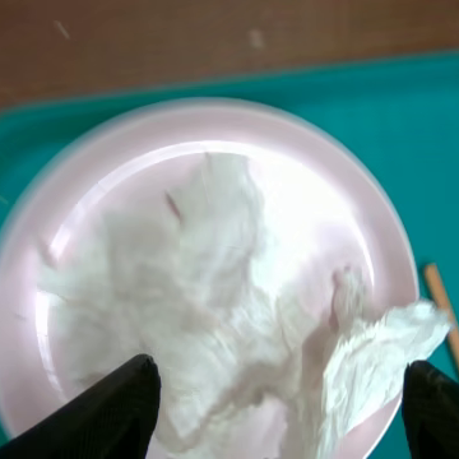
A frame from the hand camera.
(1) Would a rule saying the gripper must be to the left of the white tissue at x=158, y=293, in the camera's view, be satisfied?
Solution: no
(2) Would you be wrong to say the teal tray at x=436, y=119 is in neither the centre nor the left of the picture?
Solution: no
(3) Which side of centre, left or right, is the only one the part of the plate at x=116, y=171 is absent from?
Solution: right
